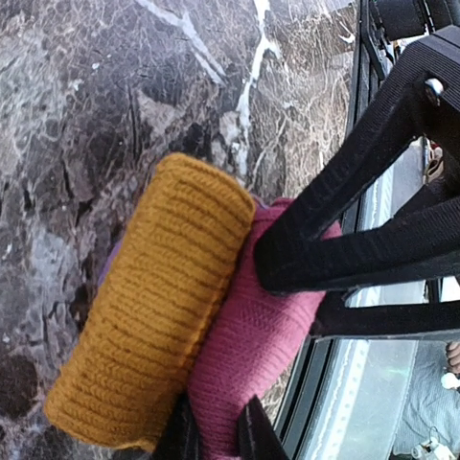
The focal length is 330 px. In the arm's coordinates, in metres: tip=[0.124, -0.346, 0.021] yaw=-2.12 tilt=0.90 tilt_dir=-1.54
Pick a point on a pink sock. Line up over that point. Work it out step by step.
Pink sock: at (260, 330)
Going straight down, the gripper lands at: (185, 389)
Error right in the picture ≈ -0.001 m
Error up in the picture ≈ 0.026 m
Picture right, in the arm's axes = (cos(yaw), sin(yaw)) = (cos(-2.12), sin(-2.12)) = (-0.522, -0.853)
Picture up, in the arm's axes = (-sin(yaw), cos(yaw)) = (0.853, -0.522)
Move = error right × picture right + error up × picture up = -0.001 × (-0.522, -0.853) + 0.026 × (0.853, -0.522) = (0.023, -0.013) m
New position = tip + move = (0.124, -0.346) + (0.023, -0.013) = (0.147, -0.359) m
Distance to move = √(0.023² + (-0.013)²) = 0.026 m
Already lined up (within 0.02 m)? 0.026 ≥ 0.02, so no
